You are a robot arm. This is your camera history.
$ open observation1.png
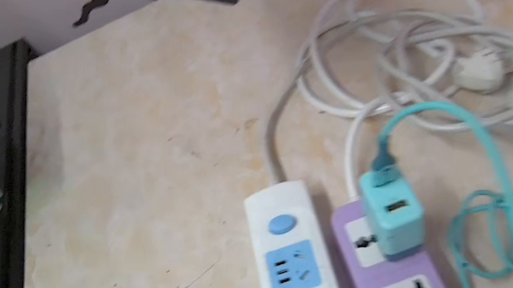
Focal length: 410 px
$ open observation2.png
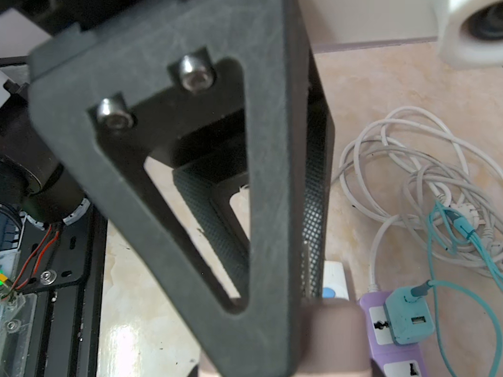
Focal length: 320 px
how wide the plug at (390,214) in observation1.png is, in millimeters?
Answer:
About 30 mm.
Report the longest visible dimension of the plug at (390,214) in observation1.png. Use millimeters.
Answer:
Probably 53 mm.
